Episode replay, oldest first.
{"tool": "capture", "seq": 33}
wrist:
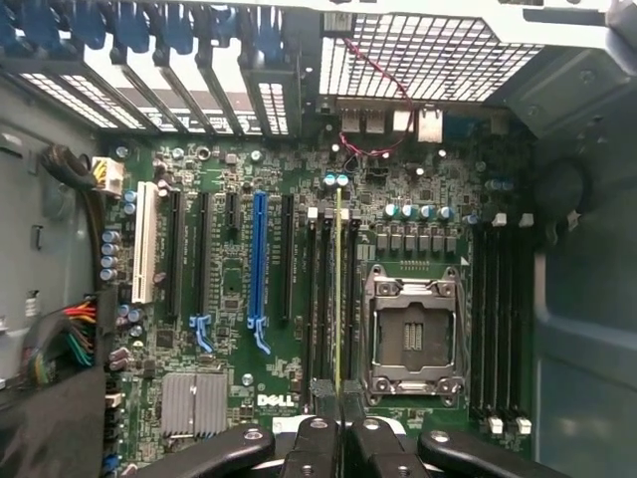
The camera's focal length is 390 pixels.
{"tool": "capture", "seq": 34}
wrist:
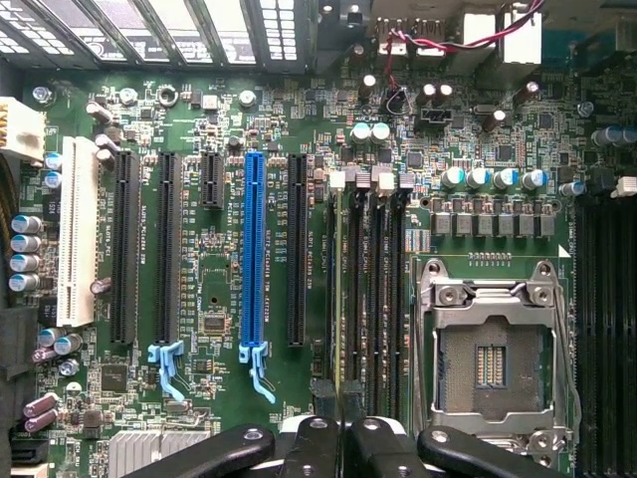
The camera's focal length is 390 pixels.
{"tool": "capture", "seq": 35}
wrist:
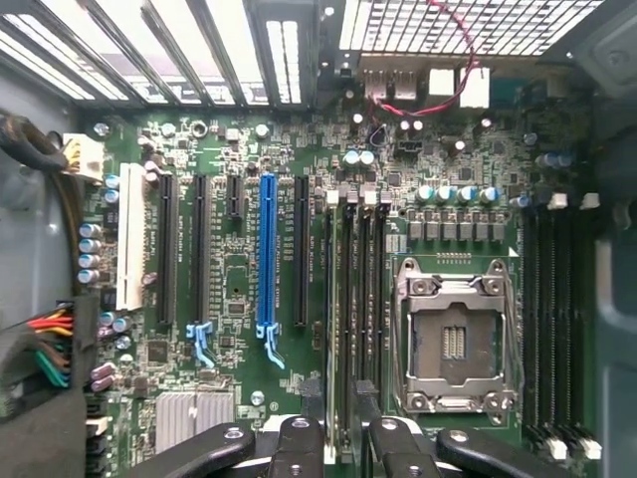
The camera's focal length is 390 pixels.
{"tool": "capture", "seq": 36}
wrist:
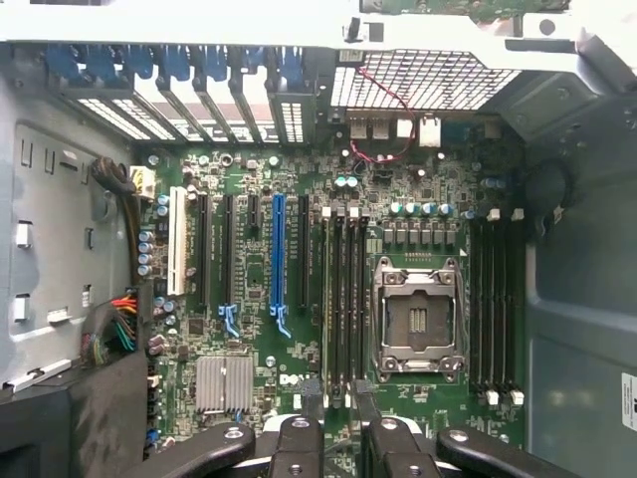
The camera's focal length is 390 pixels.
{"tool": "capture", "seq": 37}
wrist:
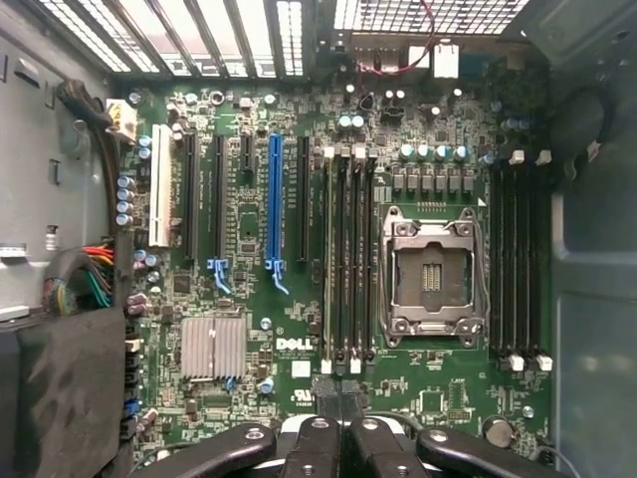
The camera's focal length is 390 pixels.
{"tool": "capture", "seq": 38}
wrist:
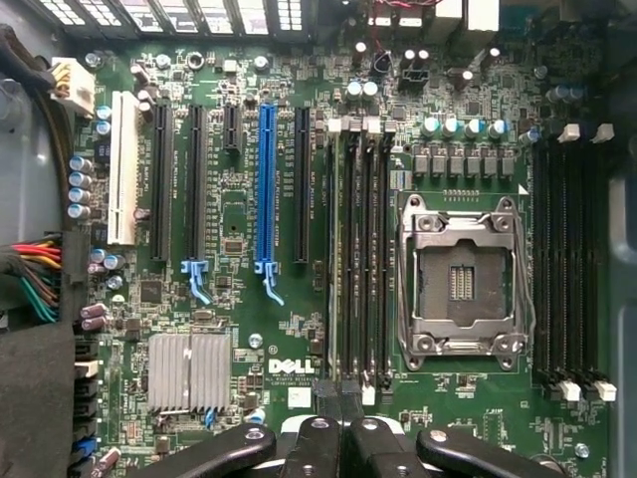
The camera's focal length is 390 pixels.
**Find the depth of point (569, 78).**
24.2cm

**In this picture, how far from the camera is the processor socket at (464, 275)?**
23.5cm

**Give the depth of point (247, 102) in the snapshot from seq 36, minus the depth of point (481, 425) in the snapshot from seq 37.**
-5.2cm

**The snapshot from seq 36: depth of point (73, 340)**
24.9cm

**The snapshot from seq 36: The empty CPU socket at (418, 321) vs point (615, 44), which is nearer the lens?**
point (615, 44)

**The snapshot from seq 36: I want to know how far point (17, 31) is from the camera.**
17.8cm

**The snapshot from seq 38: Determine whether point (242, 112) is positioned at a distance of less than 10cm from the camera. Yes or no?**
no

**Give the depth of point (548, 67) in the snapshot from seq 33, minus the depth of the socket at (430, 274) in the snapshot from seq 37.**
-8.2cm

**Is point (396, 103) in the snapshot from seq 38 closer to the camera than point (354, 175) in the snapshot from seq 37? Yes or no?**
yes

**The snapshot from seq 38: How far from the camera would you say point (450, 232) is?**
22.9cm

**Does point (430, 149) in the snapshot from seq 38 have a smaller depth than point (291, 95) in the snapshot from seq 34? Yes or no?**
no

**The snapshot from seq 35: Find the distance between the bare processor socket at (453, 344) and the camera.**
24.4cm

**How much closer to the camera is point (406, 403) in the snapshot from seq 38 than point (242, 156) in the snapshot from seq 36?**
9.9cm

